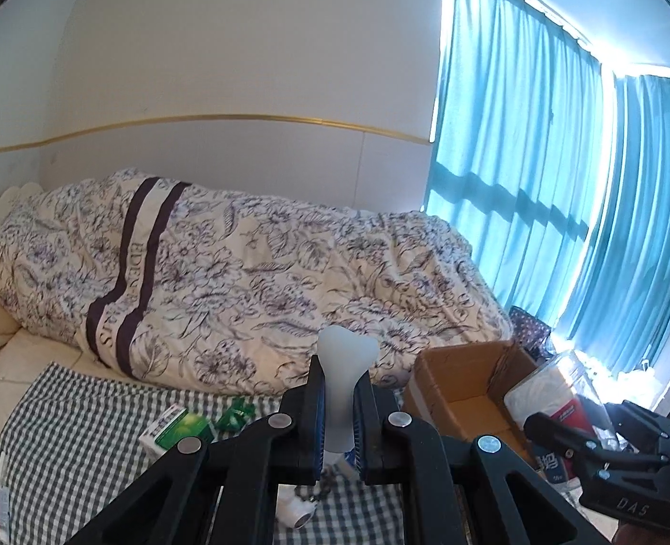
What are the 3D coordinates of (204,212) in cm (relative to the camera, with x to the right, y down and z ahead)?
(-37.0, -17.5, 76.8)

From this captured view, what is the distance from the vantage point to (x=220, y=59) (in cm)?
95.4

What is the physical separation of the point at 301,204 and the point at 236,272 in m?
0.29

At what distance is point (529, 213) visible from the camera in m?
1.49

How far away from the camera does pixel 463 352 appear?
18.42 inches

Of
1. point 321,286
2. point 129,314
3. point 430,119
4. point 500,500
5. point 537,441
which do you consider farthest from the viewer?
point 430,119

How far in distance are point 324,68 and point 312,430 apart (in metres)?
1.33

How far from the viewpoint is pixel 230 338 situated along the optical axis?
1.809 feet

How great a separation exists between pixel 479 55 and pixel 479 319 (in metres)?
1.42

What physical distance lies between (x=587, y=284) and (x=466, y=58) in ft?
5.98

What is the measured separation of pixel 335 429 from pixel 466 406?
531 millimetres

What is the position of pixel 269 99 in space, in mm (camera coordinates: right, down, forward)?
(-273, -728, 1061)

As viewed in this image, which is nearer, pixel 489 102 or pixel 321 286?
pixel 321 286

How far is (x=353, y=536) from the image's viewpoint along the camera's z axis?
0.901 ft

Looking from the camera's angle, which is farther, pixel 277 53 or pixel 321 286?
pixel 277 53

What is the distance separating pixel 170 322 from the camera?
0.56 m

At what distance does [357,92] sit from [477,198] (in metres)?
0.83

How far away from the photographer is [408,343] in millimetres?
590

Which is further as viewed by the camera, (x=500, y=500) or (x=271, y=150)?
(x=271, y=150)

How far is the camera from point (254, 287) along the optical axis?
0.70m

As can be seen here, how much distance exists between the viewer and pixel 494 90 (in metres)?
1.19

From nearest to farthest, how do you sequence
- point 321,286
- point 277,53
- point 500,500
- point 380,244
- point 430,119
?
1. point 500,500
2. point 321,286
3. point 380,244
4. point 277,53
5. point 430,119

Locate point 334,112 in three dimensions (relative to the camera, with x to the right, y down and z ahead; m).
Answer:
(-0.002, -0.680, 1.123)
